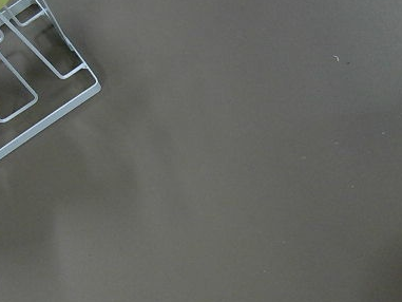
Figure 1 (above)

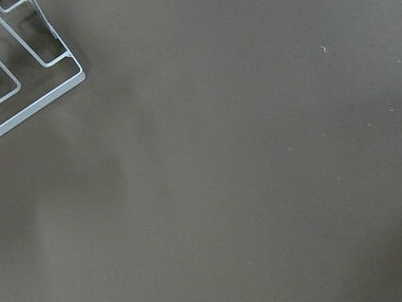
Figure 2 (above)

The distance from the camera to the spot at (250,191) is 437 mm.
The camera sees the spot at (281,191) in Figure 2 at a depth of 437 mm.
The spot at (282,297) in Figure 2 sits 408 mm from the camera.
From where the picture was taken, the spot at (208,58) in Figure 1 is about 489 mm away.
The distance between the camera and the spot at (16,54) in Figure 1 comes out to 493 mm.
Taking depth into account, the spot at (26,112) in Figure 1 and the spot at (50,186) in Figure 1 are 79 mm apart.
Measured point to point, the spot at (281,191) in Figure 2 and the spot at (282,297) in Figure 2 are 91 mm apart.
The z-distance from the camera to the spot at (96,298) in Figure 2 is 408 mm.
